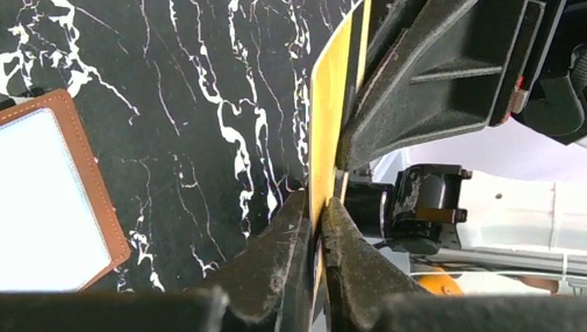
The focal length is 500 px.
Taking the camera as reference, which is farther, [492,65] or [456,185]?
[456,185]

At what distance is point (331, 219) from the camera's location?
11.7 centimetres

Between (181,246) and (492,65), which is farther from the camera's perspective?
(181,246)

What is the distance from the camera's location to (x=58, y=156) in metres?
0.257

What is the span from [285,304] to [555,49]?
249mm

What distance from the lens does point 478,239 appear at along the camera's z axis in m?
0.475

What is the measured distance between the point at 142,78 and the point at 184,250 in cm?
12.3

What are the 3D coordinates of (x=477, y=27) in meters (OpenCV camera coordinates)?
(0.067, -0.051, 0.177)

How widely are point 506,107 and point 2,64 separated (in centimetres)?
22.8

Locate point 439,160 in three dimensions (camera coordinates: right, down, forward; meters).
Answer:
(0.241, -0.009, 0.811)

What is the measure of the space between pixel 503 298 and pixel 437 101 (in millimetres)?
157

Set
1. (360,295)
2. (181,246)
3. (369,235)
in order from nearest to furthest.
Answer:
1. (360,295)
2. (181,246)
3. (369,235)

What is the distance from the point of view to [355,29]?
0.142 metres

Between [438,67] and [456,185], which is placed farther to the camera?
[456,185]

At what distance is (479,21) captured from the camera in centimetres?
17.6

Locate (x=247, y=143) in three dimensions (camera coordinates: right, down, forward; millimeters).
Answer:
(-38, -19, 424)

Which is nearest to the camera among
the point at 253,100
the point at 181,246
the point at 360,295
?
the point at 360,295

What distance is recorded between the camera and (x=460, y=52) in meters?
0.179

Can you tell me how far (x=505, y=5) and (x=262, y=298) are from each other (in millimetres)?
146

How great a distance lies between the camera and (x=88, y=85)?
0.285m

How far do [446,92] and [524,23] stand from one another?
0.121 ft

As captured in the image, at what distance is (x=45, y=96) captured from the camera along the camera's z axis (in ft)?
0.835

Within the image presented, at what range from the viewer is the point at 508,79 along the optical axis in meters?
0.184
